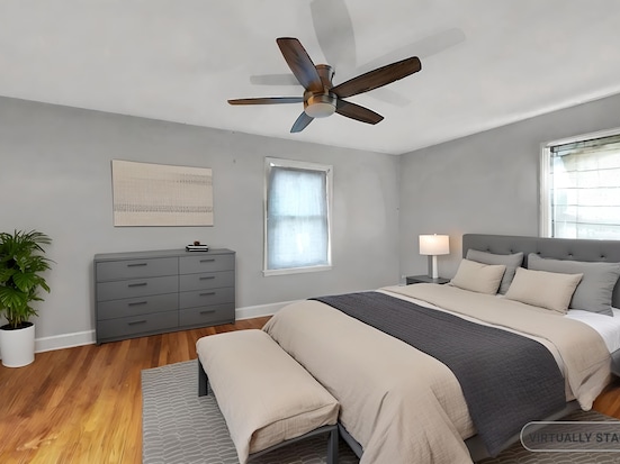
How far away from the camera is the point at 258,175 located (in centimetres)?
427

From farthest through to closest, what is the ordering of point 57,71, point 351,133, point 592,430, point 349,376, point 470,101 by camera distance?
1. point 351,133
2. point 470,101
3. point 57,71
4. point 592,430
5. point 349,376

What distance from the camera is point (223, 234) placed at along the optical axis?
4069 mm

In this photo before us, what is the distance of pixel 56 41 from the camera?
2016mm

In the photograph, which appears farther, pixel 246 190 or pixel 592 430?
pixel 246 190

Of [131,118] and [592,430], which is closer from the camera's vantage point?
[592,430]

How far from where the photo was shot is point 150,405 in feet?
7.22

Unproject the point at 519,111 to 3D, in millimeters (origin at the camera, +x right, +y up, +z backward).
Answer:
(2181, 1257, -3428)

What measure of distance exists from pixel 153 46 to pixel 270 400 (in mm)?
2273

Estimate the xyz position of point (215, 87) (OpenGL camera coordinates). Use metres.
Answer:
(-0.81, 1.24, -2.74)

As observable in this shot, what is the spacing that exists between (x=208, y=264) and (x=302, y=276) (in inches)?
57.7

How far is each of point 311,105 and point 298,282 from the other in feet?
9.71

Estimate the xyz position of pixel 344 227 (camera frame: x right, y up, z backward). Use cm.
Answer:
(53, 7, -499)

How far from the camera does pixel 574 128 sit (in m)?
3.30

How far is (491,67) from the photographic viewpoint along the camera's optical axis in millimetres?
2468

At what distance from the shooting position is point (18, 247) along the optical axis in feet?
9.02

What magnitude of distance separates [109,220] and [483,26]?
3692 millimetres

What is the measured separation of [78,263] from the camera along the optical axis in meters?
3.27

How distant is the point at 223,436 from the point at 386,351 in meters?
1.10

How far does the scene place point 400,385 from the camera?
1487 millimetres

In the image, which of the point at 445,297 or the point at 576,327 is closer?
the point at 576,327

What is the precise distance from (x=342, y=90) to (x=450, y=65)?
3.08 feet

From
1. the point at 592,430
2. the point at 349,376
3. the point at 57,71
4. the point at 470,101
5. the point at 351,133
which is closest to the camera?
the point at 349,376
